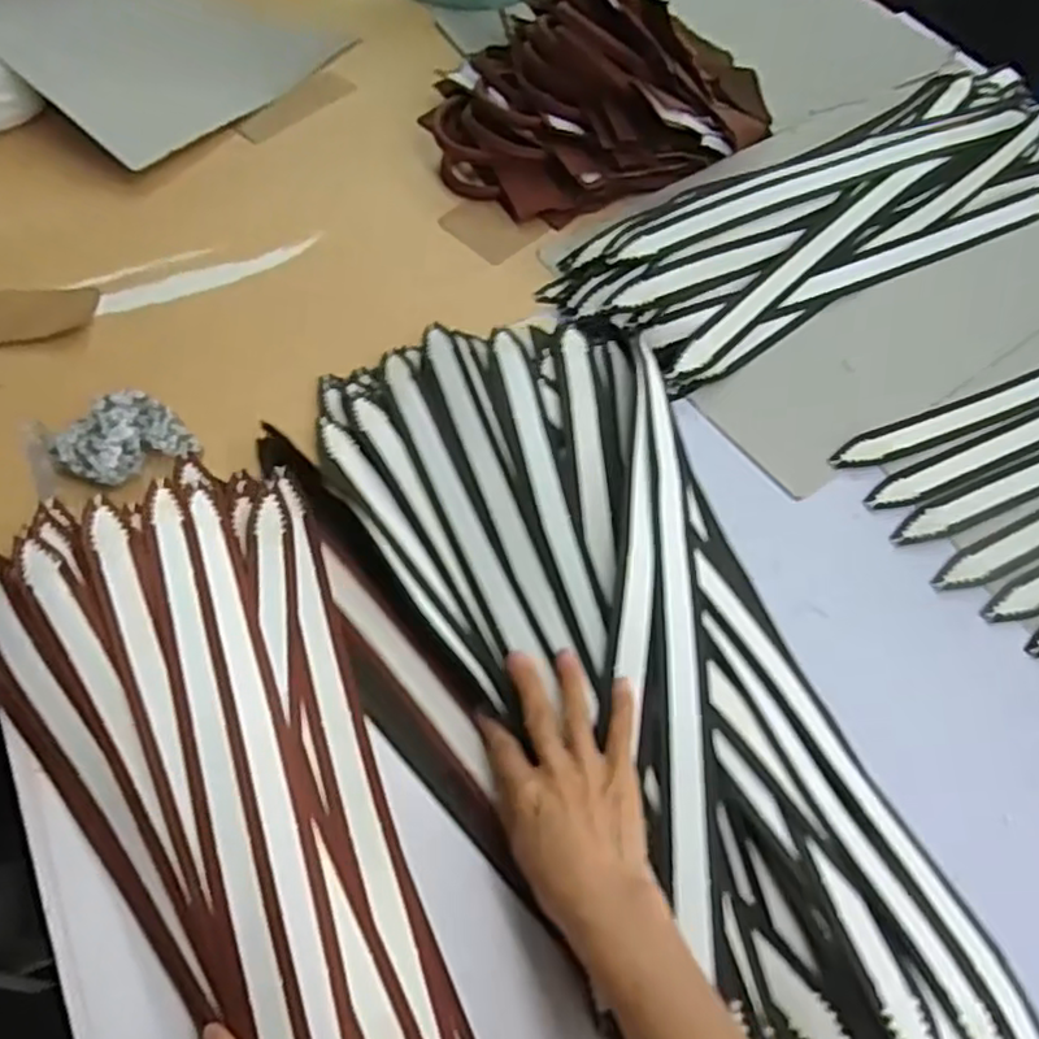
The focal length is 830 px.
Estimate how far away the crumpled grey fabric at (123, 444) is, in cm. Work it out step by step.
Edges: (56, 467), (177, 415)
Real size ≈ 10.4 cm
Size in pixels = sqrt((177 - 56)^2 + (467 - 415)^2) = 132 px
Distance = focal length * real size / size in pixels = 830 * 10.4 / 132 = 65.4 cm
